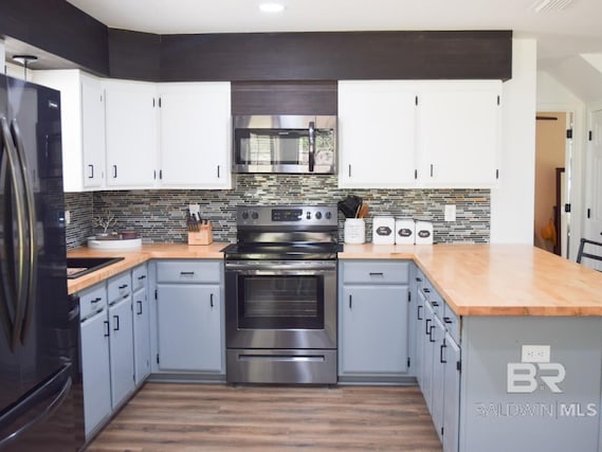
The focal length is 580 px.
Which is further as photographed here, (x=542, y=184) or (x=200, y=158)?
(x=542, y=184)

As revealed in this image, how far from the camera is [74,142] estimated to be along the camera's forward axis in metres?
3.43

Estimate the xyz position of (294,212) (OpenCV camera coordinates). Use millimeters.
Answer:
(-45, -98, 4129)

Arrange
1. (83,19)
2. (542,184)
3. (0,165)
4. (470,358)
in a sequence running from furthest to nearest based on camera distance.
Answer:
(542,184), (83,19), (470,358), (0,165)

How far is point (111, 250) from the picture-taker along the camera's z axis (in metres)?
3.91

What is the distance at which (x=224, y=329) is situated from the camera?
3770 millimetres

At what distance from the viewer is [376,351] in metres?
3.75

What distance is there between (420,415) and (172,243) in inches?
83.0

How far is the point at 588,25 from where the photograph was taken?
358 centimetres

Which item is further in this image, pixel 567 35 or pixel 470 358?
pixel 567 35

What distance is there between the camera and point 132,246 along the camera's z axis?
399 cm

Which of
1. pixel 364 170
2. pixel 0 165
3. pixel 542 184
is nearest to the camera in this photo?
pixel 0 165

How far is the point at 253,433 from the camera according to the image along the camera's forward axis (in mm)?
3118

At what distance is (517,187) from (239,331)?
2198mm

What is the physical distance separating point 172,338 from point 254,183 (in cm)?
124

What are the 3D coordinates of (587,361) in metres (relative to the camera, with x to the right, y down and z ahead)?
(1.10, 0.52, 2.22)

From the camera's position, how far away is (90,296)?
2.89 meters

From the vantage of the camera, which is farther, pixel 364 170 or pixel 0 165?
pixel 364 170

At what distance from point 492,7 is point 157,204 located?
261cm

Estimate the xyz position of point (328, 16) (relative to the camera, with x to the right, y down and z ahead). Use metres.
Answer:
(0.16, -1.25, 3.44)

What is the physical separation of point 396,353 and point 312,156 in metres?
1.40

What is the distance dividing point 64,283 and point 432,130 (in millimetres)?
2555

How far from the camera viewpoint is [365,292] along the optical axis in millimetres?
3715
